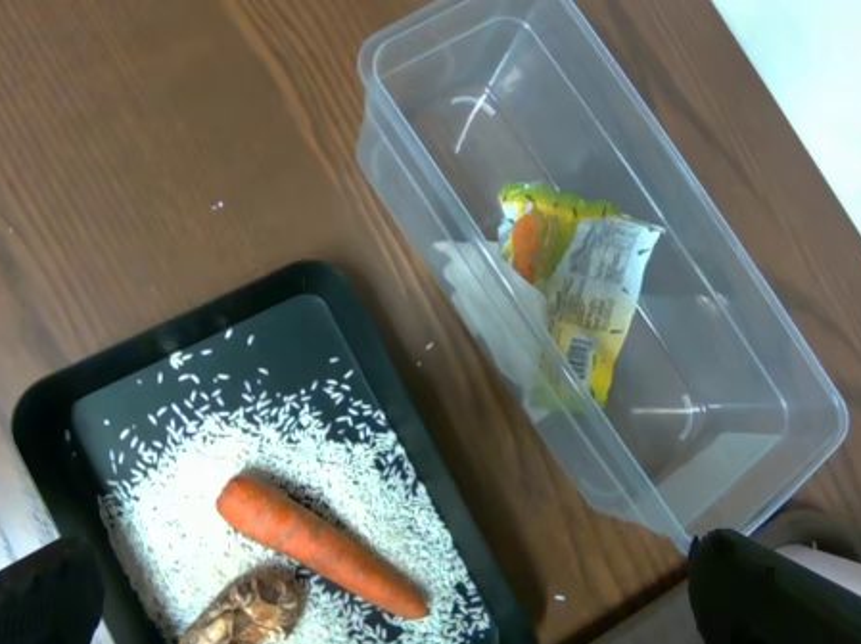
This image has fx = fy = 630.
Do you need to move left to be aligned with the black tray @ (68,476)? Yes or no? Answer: yes
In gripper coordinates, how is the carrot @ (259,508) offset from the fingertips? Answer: left by 7.3 cm, then down by 15.2 cm, then forward by 18.9 cm
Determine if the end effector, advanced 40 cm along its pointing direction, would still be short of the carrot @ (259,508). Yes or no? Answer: no
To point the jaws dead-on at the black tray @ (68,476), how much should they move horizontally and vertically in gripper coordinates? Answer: left by 17.8 cm, then down by 13.8 cm
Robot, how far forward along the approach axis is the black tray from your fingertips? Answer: 19.8 cm
